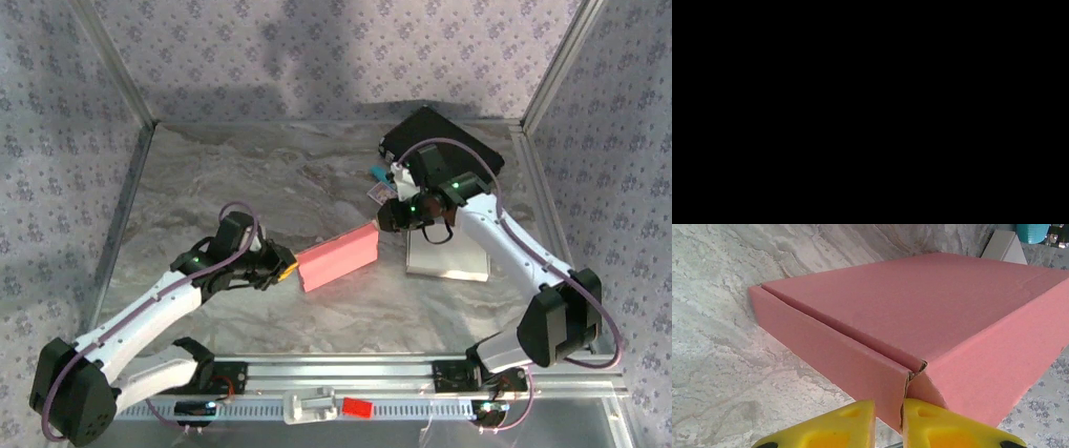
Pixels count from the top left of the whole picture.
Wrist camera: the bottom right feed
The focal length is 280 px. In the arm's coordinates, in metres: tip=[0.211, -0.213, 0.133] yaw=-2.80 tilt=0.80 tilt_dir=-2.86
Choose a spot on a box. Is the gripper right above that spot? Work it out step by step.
Box: at (936, 310)
Where the gripper would land: (743, 301)
Offset right in the image: about 0.055 m
Offset up in the image: about 0.011 m (measured in the arm's xy plane; from this camera angle, the point appears below the landing spot)
Image right, in the arm's axes = (cos(yaw), sin(yaw)) = (cos(-2.80), sin(-2.80)) = (-0.942, -0.335)
Image up, in the arm's axes = (-sin(yaw), cos(yaw)) = (0.335, -0.942)
Move = offset right * image right + offset up * image up = 0.055 * (-0.942, -0.335) + 0.011 * (0.335, -0.942) = (-0.048, -0.029) m
Goal = tip + move = (0.211, -0.213) + (-0.048, -0.029) = (0.163, -0.242) m
Length of the move = sqrt((-0.048)^2 + (-0.029)^2) = 0.056 m
Lined up (within 0.02 m)? 0.056 >= 0.02, so no
